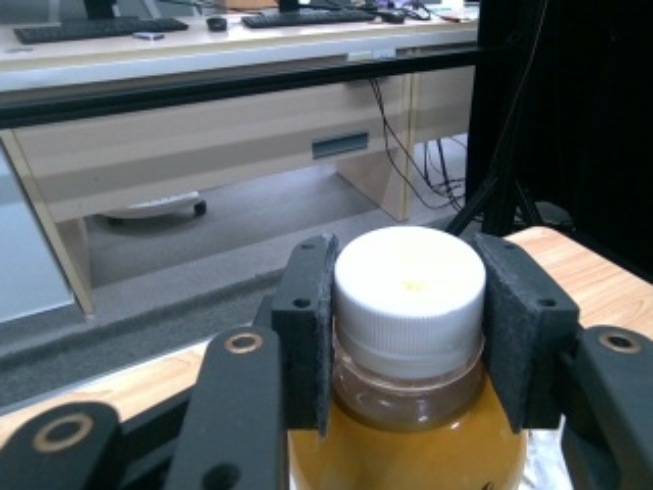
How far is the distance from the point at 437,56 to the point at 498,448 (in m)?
1.214

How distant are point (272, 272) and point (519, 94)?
98.4 cm

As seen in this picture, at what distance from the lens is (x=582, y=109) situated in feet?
4.426

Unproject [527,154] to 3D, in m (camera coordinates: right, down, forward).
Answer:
(0.673, -0.304, 1.430)

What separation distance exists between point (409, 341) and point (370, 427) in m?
0.018

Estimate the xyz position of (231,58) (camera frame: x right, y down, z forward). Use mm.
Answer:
(-254, -506, 1211)

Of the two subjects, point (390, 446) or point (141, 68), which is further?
point (141, 68)

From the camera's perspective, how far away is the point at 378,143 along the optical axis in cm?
157.6

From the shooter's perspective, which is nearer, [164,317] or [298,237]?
[164,317]

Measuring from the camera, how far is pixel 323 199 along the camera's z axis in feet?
6.571

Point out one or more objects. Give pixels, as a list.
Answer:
- white cap (409,307)

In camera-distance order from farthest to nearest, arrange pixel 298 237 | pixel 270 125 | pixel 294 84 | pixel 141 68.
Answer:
pixel 298 237 → pixel 270 125 → pixel 141 68 → pixel 294 84

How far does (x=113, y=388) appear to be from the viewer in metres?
0.420

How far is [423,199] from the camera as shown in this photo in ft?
5.973

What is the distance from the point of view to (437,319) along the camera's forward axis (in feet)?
0.235

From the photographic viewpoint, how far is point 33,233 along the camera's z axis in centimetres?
123.8

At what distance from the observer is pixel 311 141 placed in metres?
1.470

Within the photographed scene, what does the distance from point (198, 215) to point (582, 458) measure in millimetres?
1957
